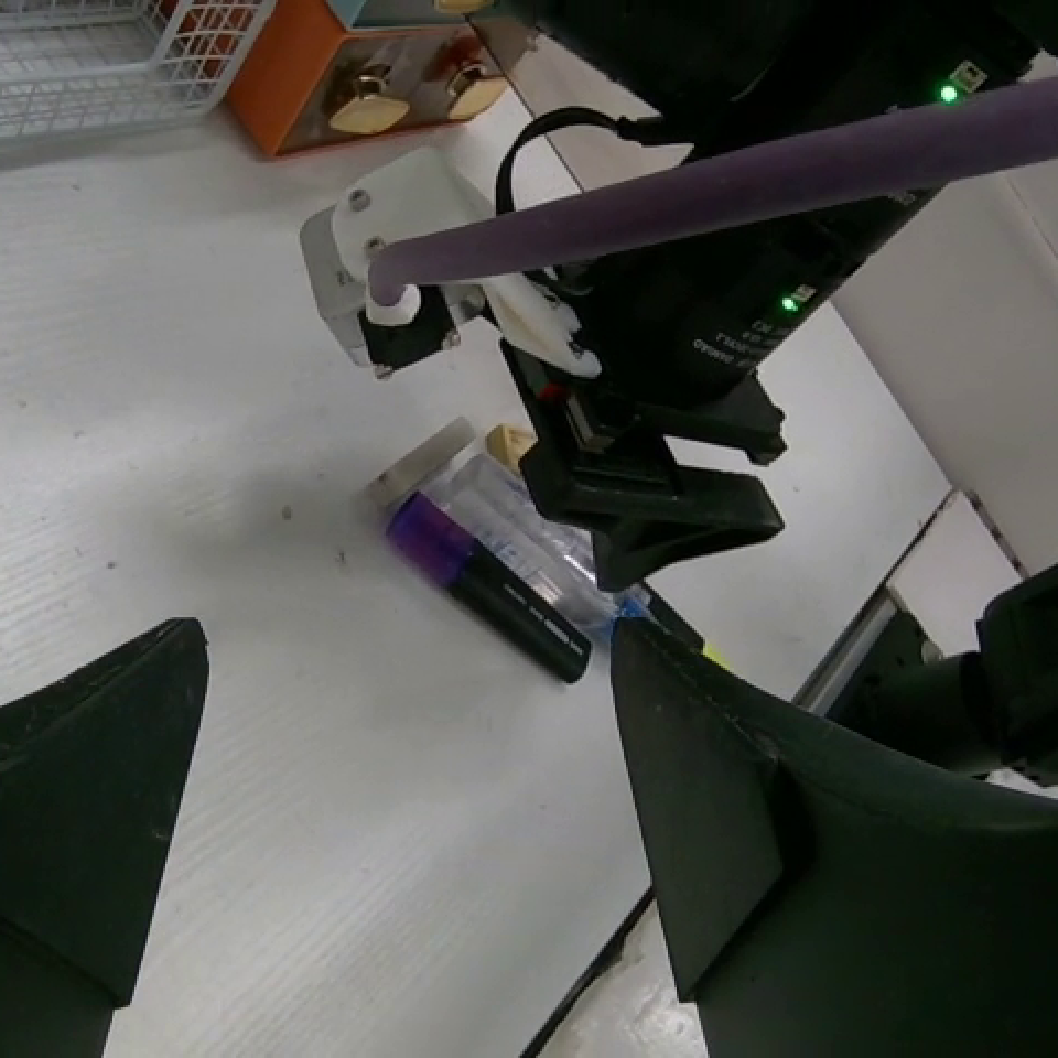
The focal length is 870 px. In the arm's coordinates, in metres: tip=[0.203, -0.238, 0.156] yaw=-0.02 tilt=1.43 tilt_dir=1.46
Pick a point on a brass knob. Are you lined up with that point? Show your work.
Brass knob: pixel (477, 89)
Where the gripper would land, going straight down: (149, 804)
Error right in the image ≈ 0.095 m
Error up in the image ≈ 0.364 m
Image right, in the arm's axes = (cos(yaw), sin(yaw)) = (cos(-0.02), sin(-0.02)) = (1.000, -0.020)
Image up, in the arm's axes = (-sin(yaw), cos(yaw)) = (0.020, 1.000)
Move = error right × image right + error up × image up = 0.095 × (1.000, -0.020) + 0.364 × (0.020, 1.000) = (0.102, 0.362) m
Goal = tip + move = (0.203, -0.238) + (0.102, 0.362) = (0.305, 0.124) m
Distance to move = √(0.102² + 0.362²) = 0.376 m
Lined up (within 0.02 m)? 0.376 ≥ 0.02, so no
